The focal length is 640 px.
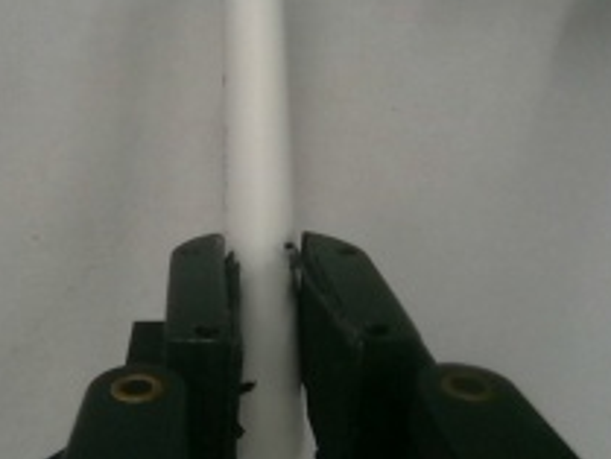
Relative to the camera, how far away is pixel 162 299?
0.499ft

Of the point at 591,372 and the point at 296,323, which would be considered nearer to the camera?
the point at 296,323

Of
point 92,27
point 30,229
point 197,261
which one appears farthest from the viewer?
point 92,27

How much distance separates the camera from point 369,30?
18.9cm

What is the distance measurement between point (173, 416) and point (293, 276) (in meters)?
0.04

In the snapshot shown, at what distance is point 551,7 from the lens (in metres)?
0.20

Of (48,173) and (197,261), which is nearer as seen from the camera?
(197,261)

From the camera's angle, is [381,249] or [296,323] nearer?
[296,323]

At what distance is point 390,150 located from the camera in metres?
0.18

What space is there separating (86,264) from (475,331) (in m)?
0.10

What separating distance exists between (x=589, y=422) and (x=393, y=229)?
6.5 cm

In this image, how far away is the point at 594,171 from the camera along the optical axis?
0.19m

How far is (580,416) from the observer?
0.16m

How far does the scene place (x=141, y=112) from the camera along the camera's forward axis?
0.17 m

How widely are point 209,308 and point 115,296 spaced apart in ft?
0.26

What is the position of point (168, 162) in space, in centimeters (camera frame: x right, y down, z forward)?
(-3.6, -1.8, 16.4)

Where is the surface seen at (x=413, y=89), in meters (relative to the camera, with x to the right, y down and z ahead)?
(0.029, -0.039, 0.186)

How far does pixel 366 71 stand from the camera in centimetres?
18.5

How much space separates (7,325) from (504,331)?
122mm

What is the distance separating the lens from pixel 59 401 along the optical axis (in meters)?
0.14

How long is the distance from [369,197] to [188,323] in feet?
0.34

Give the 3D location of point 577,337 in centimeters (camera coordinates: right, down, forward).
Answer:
(6.6, 2.7, 17.1)

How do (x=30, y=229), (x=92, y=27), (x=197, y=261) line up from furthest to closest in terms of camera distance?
(x=92, y=27)
(x=30, y=229)
(x=197, y=261)
